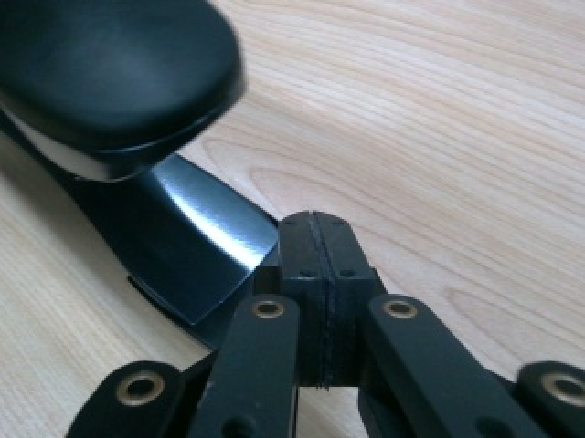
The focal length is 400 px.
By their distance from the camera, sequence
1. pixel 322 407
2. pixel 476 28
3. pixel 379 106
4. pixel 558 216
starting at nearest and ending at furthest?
pixel 322 407 < pixel 558 216 < pixel 379 106 < pixel 476 28

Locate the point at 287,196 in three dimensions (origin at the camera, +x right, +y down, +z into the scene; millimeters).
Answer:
(-2, -9, 160)

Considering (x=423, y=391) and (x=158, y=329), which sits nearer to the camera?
(x=423, y=391)

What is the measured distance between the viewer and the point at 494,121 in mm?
171

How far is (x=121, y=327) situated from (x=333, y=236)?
9.2 centimetres

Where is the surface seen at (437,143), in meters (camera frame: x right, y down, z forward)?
(0.060, -0.032, 0.168)

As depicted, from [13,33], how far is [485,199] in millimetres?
150

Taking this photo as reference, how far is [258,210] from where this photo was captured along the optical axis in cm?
14.2

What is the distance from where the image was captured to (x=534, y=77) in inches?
7.17

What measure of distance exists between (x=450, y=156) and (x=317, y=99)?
0.212 ft

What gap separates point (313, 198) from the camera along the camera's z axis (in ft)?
0.520

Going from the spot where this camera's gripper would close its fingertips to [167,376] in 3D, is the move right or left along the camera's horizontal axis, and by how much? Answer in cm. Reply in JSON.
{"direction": "left", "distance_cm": 2.2}

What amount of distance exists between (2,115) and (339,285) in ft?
0.587

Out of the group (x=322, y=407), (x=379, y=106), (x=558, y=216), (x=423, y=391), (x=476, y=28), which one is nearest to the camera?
(x=423, y=391)

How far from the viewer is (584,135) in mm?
164

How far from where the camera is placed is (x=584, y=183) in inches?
6.02

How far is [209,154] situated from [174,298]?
0.233 ft

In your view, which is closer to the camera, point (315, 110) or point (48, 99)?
point (48, 99)

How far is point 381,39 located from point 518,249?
12.5cm

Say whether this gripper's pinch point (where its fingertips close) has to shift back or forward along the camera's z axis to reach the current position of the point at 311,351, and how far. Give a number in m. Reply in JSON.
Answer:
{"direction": "back", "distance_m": 0.038}

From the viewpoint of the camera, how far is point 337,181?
0.531 feet

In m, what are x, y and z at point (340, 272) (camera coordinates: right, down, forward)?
(0.009, 0.010, 0.073)

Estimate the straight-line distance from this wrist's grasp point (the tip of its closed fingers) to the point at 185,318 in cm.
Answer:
4.9

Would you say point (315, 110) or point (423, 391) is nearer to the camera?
point (423, 391)

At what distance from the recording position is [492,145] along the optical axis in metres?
0.165

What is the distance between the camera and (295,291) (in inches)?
2.82

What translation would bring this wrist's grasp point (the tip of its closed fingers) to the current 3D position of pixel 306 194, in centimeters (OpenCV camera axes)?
(0.1, -1.6, 4.7)
